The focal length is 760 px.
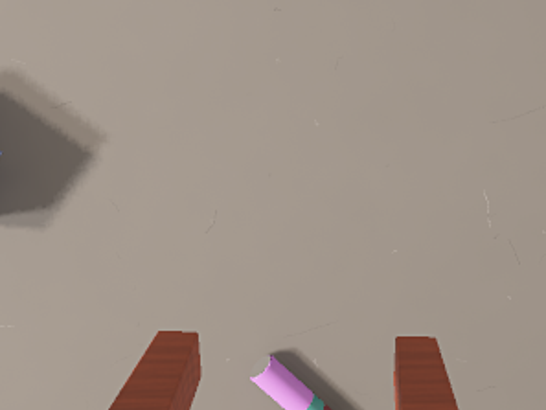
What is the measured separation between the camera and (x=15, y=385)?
27.4cm

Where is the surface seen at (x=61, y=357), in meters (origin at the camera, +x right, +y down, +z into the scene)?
(-0.072, 0.052, 0.268)

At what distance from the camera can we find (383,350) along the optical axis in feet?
0.846

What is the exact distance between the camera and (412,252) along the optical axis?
0.790 ft

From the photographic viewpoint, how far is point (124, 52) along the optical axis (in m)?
0.221

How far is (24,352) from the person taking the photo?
26.8 centimetres

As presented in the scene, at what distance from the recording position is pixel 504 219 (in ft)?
0.766

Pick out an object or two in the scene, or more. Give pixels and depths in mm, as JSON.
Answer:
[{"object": "battery", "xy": [302, 403], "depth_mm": 257}]

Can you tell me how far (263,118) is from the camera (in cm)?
22.6

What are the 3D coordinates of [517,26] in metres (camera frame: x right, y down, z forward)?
(0.069, -0.050, 0.208)

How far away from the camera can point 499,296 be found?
246 mm
